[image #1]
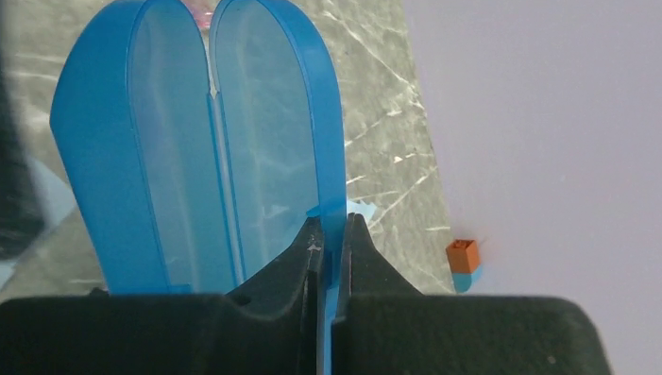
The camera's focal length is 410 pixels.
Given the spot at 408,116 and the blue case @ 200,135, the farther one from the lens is the spot at 408,116.
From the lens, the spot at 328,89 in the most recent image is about 4.8 in away.
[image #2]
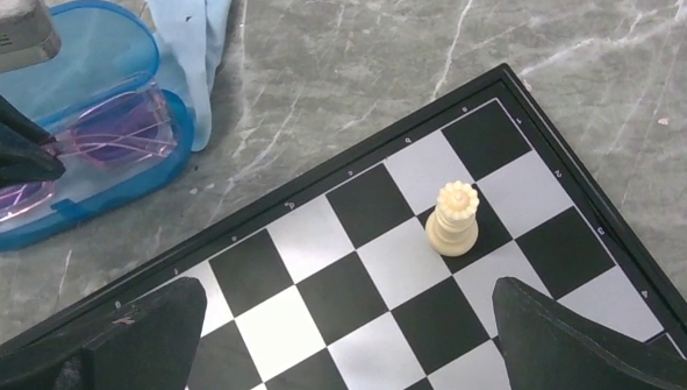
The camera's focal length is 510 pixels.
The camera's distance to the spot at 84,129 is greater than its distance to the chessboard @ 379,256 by 1.8 in.
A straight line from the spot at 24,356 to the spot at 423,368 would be 7.1 in long.
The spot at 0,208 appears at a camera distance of 11.7 in.
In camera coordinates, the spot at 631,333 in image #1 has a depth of 18.8 in.
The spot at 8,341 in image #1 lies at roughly 1.3 in from the camera.
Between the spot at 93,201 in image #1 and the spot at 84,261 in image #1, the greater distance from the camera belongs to the spot at 84,261 in image #1.
